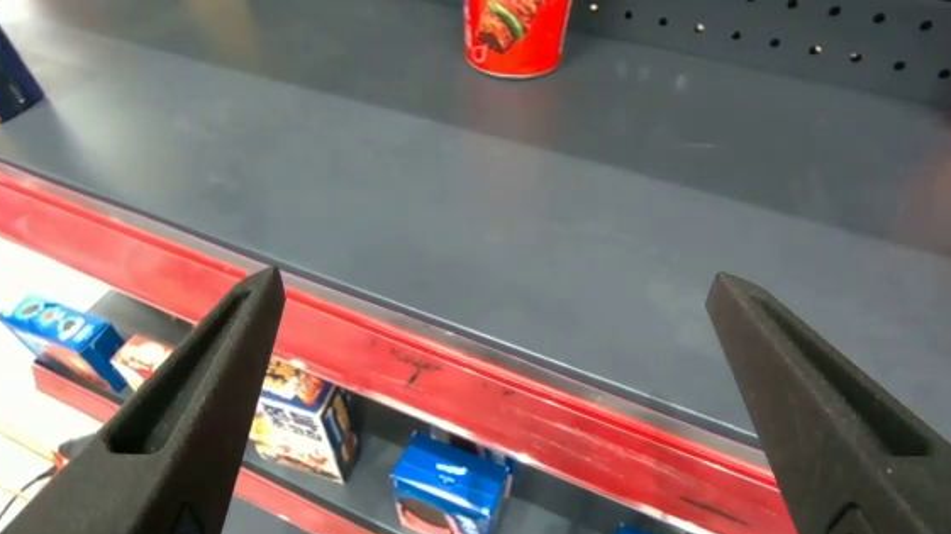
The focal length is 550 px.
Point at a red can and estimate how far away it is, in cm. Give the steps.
Position in the image: (514, 27)
Endpoints: (465, 38), (563, 38)
Size in the image = 563 - 465 = 98 px
True size ≈ 6.7 cm
Distance from the camera = focal length × true size / size in the image = 550 × 6.7 / 98 = 37.6 cm
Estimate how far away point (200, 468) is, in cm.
8.1
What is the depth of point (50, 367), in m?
0.67
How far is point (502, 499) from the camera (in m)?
0.51
